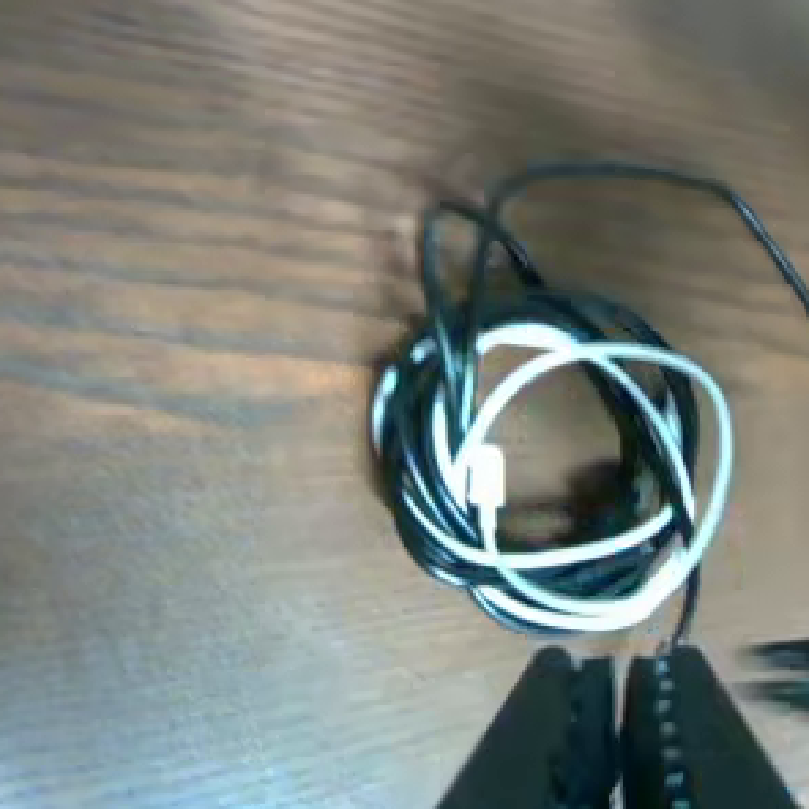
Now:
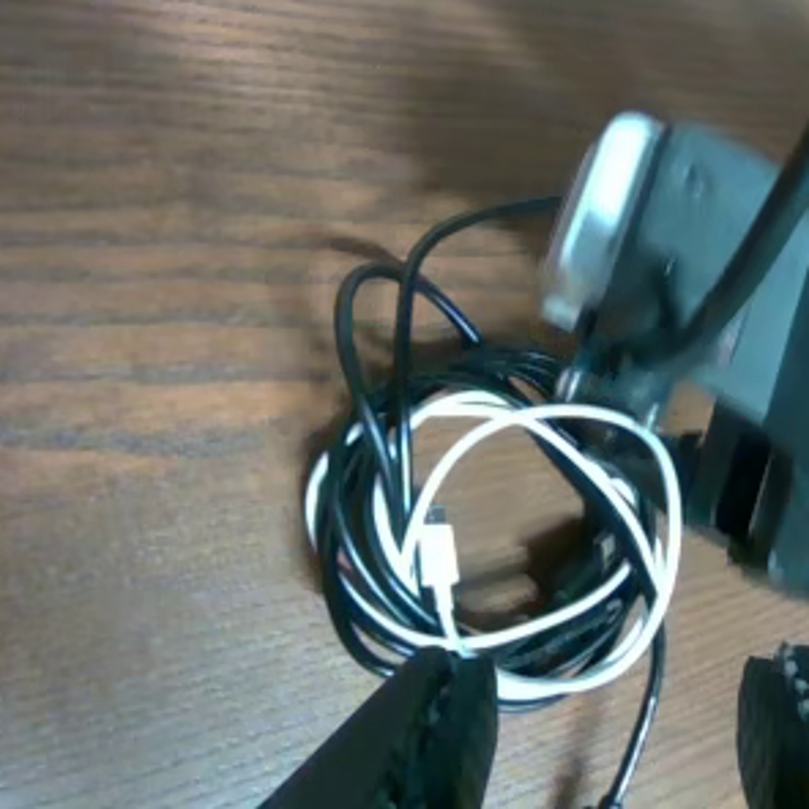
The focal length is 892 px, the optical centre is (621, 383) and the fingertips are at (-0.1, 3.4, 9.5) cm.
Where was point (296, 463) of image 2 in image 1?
[325, 443]
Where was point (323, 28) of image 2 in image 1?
[394, 21]
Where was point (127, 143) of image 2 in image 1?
[205, 110]
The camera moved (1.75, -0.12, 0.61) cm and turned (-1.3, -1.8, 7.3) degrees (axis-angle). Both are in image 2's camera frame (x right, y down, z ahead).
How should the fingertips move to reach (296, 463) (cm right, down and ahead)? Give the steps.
Match in image 1: (325, 443)
Lens distortion: small
With the camera's turn undone = (325, 443) rotated by (1.3, 1.8, -7.3) degrees = (365, 457)
Shift in x = 365 - 296 = 69 px
Pixels from centre = 365 - 621 = -256 px
Depth = (focal length * move right - pixels from centre * move ahead) / shift = (892 * 1.75 - (-256) * 0.61) / 69 = (1561 - (-156.16)) / 69 = 1717.16 / 69 = 24.9 cm
Right of the camera = (x - centre x) * depth / focal length = (296 - 621) * 24.9 / 892 = -9.1 cm
Down from the camera = (y - centre y) * depth / focal length = (463 - 383) * 24.9 / 892 = 2.2 cm
Offset = (right, down, depth) - fingertips = (-9.1, 2.2, 24.9) - (-0.1, 3.4, 9.5) = (-9.0, -1.2, 15.4) cm
Between the fingers? no
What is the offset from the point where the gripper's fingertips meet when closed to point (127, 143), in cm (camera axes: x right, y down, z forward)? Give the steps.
Match in image 1: (205, 110)
Lens distortion: small
With the camera's turn undone = (205, 110) rotated by (1.3, 1.8, -7.3) degrees = (204, 145)
Shift in x = 204 - 127 = 77 px
Pixels from centre = 204 - 621 = -417 px
Depth = (focal length * move right - pixels from centre * move ahead) / shift = (892 * 1.75 - (-417) * 0.61) / 77 = (1561 - (-254.37)) / 77 = 1815.37 / 77 = 23.6 cm
Right of the camera ≈ -13.3 cm
Down from the camera ≈ -6.4 cm
Offset = (right, down, depth) - fingertips = (-13.3, -6.4, 23.6) - (-0.1, 3.4, 9.5) = (-13.2, -9.8, 14.1) cm
Between the fingers? no
